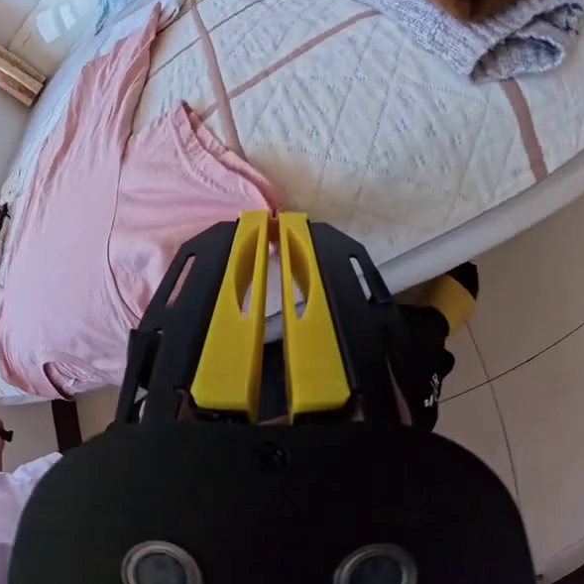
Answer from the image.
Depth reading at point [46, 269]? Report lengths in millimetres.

270 mm

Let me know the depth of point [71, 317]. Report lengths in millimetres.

241 mm

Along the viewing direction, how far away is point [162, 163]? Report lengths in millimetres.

188 mm

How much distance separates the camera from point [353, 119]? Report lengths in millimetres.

132 mm

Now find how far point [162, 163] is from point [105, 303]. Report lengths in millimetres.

132 mm

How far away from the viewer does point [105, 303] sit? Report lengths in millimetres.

212 mm

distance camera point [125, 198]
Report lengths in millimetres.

205 mm

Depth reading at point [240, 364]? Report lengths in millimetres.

68 mm

